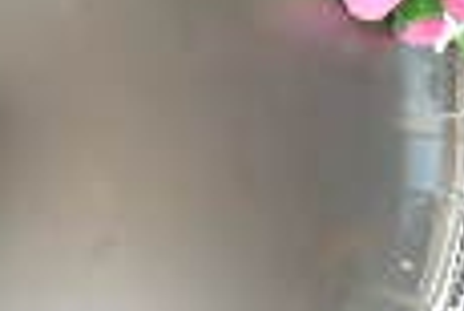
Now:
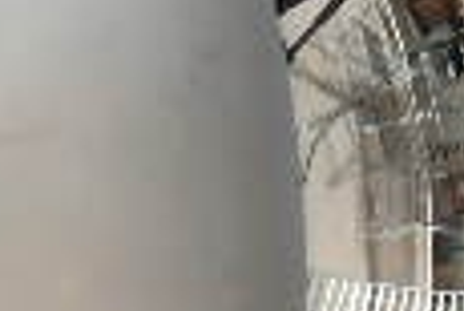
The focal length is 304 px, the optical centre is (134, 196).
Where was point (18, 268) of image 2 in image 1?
out of view
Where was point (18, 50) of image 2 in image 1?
out of view
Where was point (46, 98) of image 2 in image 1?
out of view
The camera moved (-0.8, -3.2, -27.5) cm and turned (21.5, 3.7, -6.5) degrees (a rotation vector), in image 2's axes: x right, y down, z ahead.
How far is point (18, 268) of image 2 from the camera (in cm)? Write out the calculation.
In image 1: out of view, so can't triangulate
Depth ≈ 25.9 cm
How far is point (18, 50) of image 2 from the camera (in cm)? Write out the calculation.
In image 1: out of view, so can't triangulate
Depth ≈ 26.1 cm
